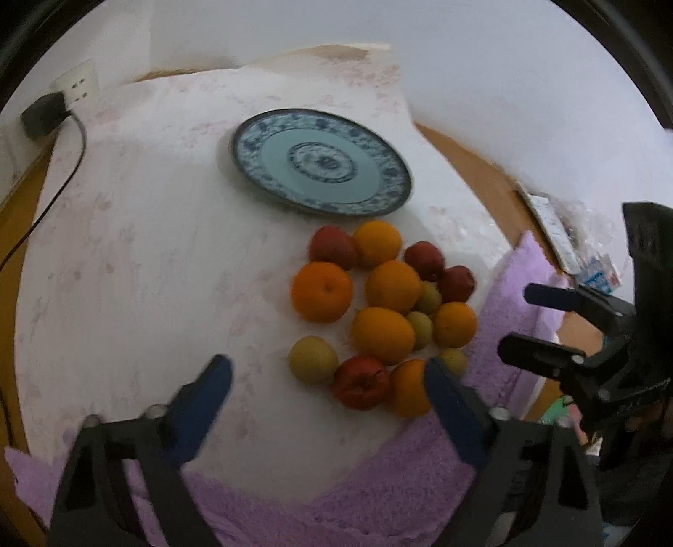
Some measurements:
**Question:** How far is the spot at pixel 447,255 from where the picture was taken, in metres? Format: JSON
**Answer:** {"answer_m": 0.230}

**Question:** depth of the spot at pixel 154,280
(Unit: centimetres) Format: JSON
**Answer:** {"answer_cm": 14.0}

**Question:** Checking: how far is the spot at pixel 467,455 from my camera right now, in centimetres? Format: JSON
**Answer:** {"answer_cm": 6.3}

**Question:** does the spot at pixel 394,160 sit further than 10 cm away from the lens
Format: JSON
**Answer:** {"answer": true}

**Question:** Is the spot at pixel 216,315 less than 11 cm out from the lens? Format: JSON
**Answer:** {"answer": false}

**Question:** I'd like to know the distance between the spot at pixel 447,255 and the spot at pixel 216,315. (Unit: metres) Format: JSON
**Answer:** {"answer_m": 0.207}

